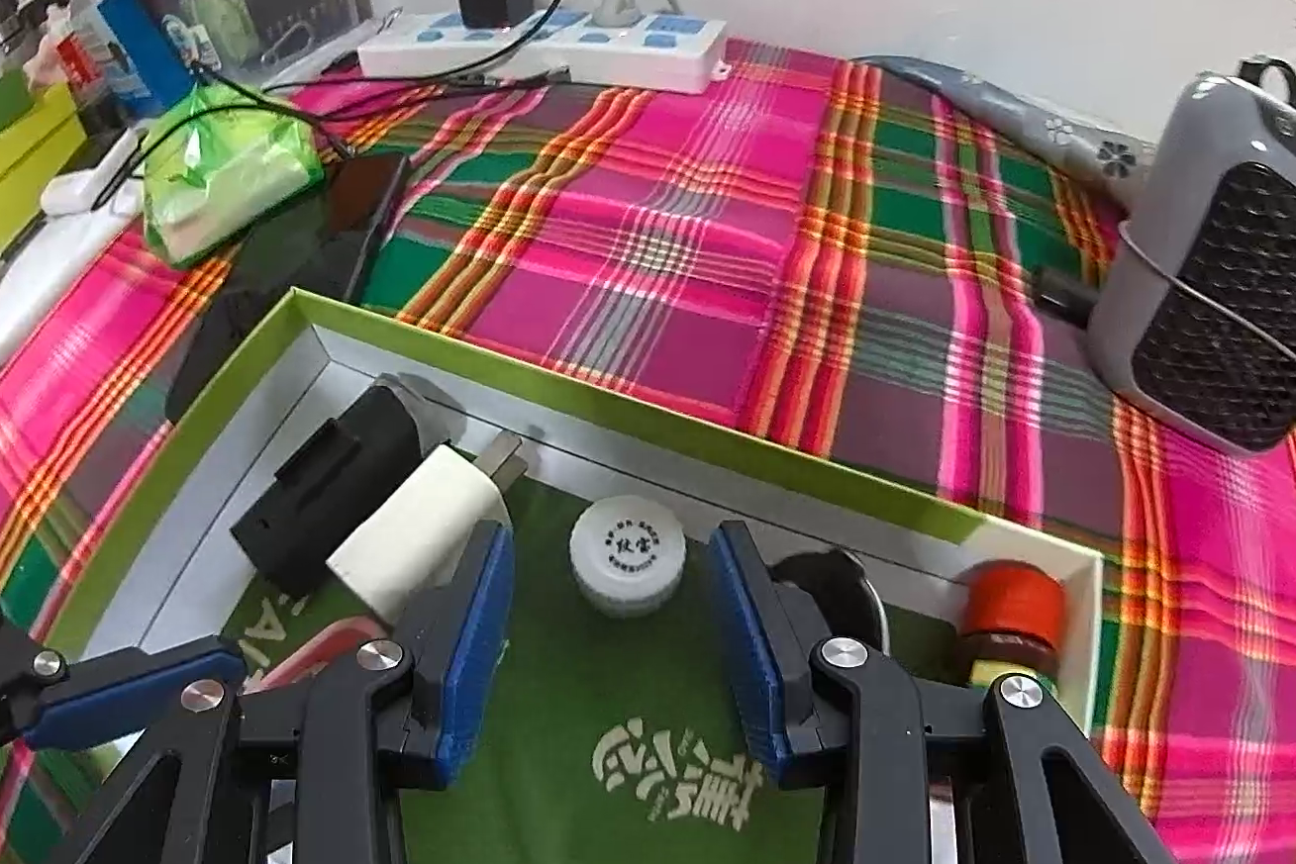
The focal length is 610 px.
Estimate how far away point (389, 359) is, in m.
0.17
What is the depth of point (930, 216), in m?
0.25
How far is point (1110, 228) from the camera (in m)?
0.24
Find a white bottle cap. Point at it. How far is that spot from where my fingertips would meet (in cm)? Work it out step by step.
Where the fingertips would meet: at (610, 552), depth ≈ 12.9 cm
White bottle cap: at (628, 544), depth ≈ 13.7 cm
Forward = object depth - fingertip depth = 13.7 - 12.9 = 0.8 cm
Right of the fingertips ≈ 0.4 cm
Down from the fingertips ≈ 0.0 cm
Distance = sqrt(forward^2 + right^2 + down^2) = sqrt(0.8^2 + 0.4^2 + 0.0^2) = 0.9 cm
